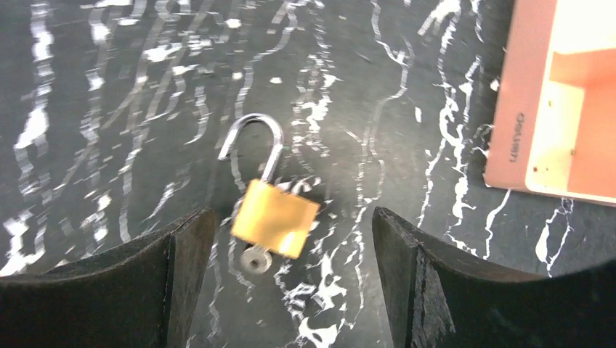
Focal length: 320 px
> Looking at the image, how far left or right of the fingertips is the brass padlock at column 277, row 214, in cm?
left: 1.2
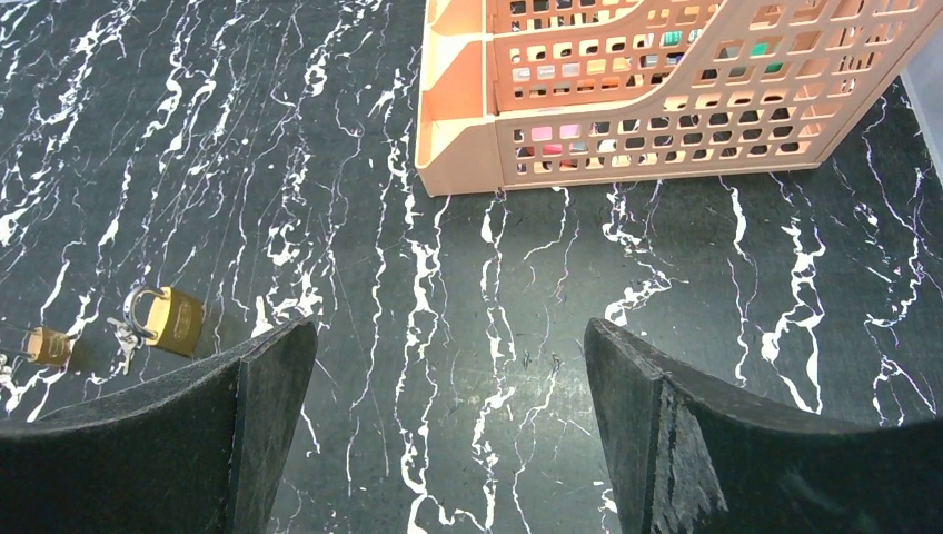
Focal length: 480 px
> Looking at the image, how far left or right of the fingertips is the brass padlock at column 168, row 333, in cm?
left: 22.9
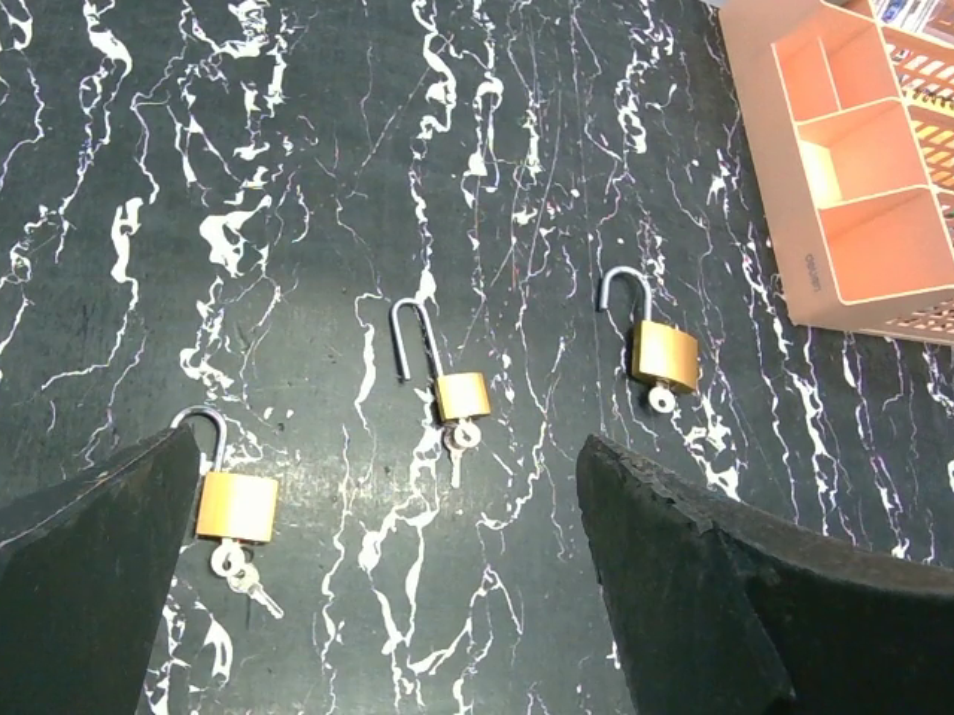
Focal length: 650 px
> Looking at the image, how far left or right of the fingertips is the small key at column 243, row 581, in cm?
left: 7.1
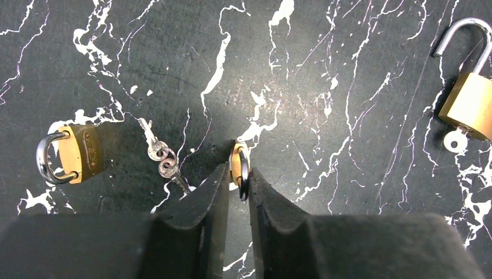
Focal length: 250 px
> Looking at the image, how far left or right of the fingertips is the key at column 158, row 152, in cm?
left: 6.1
